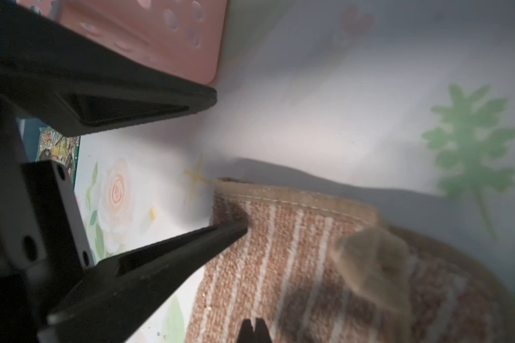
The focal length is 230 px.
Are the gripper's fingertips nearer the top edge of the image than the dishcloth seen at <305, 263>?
No.
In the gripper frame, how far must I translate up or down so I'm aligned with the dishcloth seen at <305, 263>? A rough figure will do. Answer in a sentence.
The gripper's vertical error to the dishcloth seen at <305, 263>, expressed in its own frame, is 2 centimetres up.
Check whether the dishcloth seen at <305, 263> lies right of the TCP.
yes
